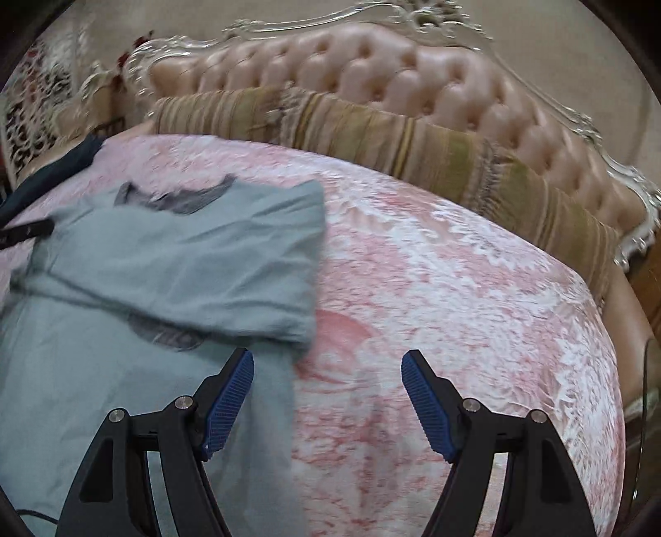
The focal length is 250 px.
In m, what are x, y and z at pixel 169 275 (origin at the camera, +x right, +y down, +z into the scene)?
(-0.108, -0.007, 0.152)

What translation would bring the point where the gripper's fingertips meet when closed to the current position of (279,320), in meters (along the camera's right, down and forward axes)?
(-0.027, -0.018, 0.008)

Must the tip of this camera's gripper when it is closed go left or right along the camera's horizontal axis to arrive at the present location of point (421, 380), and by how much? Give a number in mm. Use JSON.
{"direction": "right", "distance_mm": 37}

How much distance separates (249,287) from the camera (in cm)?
15.1

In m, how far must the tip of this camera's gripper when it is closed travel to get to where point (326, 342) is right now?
0.024

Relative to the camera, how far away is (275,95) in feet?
1.732

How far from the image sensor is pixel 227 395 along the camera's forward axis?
0.083 m

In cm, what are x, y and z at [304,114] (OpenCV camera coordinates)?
(-5.3, -40.7, 50.4)

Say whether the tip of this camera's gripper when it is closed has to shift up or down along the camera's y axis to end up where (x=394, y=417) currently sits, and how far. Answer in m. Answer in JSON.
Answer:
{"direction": "down", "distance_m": 0.037}

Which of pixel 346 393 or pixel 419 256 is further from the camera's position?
pixel 419 256

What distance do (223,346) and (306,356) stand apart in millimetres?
49

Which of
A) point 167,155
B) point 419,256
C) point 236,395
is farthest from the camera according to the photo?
point 167,155

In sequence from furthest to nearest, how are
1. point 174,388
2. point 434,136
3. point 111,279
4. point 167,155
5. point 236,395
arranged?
point 434,136 > point 167,155 > point 111,279 > point 174,388 > point 236,395

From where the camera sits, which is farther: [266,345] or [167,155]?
[167,155]

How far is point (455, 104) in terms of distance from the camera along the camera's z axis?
487mm

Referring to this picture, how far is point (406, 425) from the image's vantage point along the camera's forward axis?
12.2cm

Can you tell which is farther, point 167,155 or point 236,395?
point 167,155

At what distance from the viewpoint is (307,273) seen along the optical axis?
0.539ft

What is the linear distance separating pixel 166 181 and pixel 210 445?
322 millimetres

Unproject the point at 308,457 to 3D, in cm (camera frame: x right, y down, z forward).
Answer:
(-0.9, 8.6, 10.7)

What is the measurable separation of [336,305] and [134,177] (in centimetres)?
35.0

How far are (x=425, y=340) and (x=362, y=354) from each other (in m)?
0.047

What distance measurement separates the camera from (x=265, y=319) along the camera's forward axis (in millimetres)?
137

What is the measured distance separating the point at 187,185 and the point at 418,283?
27.5 centimetres

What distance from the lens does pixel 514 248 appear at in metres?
0.264

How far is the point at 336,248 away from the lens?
210mm

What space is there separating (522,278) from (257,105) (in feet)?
2.270
